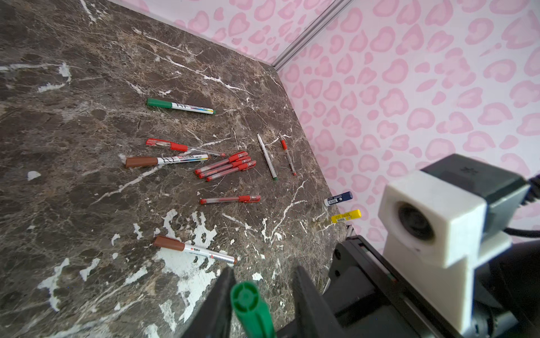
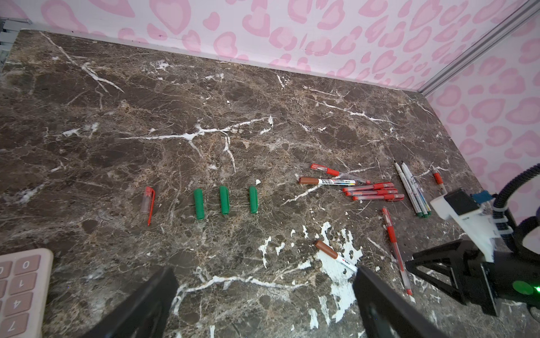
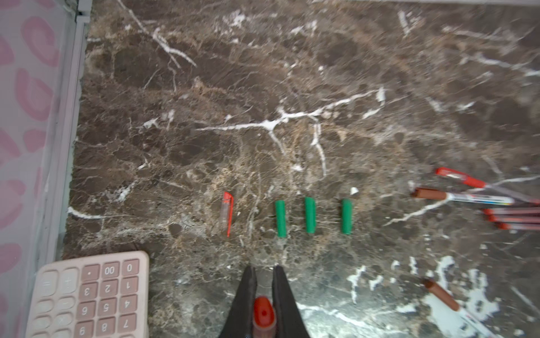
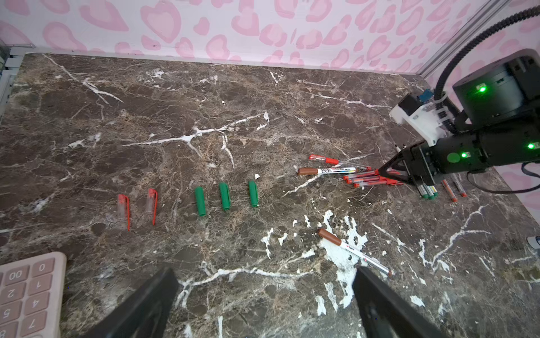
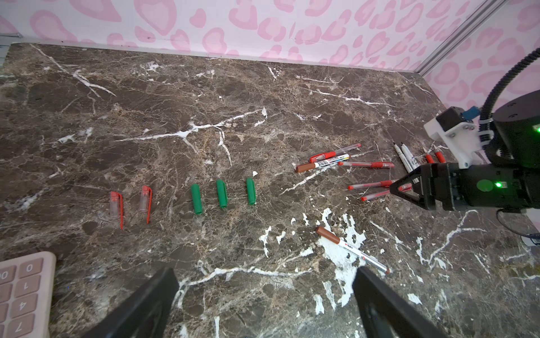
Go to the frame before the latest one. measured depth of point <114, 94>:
34.9 centimetres
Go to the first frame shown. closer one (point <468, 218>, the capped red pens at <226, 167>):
point <468, 218>
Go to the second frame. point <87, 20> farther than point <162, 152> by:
5.0 centimetres
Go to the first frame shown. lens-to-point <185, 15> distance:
47.1 centimetres
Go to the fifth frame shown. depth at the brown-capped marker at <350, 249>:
32.7 centimetres
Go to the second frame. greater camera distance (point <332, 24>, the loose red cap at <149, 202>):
point <332, 24>
